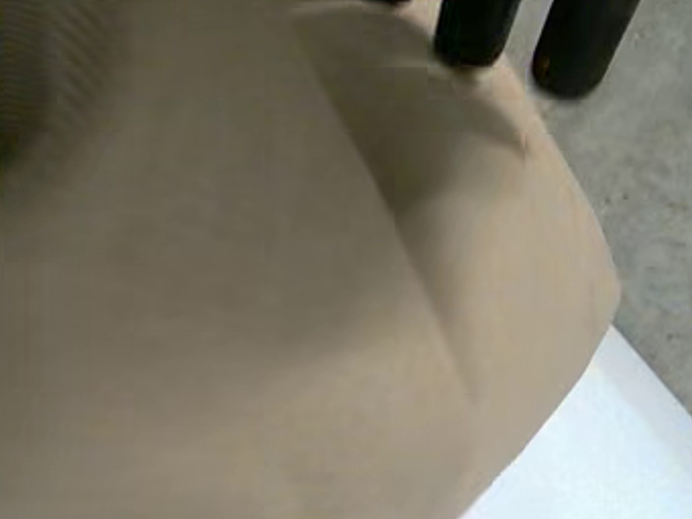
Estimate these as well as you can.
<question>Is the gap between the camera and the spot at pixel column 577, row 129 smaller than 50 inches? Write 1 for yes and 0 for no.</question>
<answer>1</answer>
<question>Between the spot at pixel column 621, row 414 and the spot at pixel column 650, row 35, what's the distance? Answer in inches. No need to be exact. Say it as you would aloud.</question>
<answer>twelve inches</answer>
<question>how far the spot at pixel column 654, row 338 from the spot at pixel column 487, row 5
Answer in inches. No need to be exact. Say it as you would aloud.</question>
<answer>twenty inches</answer>
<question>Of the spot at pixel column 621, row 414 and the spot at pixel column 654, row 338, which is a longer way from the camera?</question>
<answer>the spot at pixel column 654, row 338</answer>
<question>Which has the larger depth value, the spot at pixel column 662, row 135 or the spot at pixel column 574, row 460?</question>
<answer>the spot at pixel column 662, row 135</answer>
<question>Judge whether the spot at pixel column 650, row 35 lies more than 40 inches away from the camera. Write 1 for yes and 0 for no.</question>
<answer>0</answer>
